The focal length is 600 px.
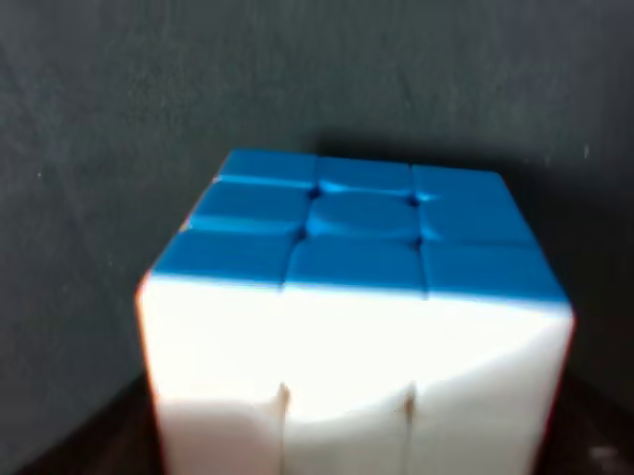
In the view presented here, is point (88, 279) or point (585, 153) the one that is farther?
point (88, 279)

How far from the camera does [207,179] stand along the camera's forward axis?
164mm

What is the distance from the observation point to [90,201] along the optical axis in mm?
170

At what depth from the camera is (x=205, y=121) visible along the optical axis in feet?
0.522

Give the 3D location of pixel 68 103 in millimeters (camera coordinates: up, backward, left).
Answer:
(35, -161, 66)

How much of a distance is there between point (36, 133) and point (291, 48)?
74 millimetres

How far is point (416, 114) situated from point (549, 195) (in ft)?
0.132

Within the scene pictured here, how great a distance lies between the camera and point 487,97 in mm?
150

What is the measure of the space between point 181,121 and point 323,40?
0.043m

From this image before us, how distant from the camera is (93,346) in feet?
0.604

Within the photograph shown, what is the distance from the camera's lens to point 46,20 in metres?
0.155

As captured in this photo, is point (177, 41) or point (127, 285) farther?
point (127, 285)

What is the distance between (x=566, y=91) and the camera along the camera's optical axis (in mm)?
148

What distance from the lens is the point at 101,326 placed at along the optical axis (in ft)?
0.596

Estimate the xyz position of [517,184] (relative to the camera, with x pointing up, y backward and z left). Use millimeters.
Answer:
(13, -156, -52)

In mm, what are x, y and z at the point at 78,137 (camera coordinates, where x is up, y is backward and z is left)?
(26, -164, 64)

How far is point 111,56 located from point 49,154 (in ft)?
0.108

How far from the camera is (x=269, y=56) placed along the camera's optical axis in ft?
0.500

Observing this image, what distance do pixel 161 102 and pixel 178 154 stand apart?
0.047 feet
